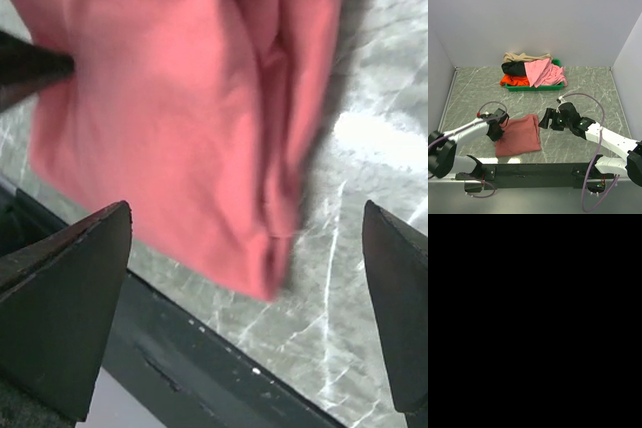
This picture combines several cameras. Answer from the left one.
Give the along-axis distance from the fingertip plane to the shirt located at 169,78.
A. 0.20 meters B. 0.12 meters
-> B
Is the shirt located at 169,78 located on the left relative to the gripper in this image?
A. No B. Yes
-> B
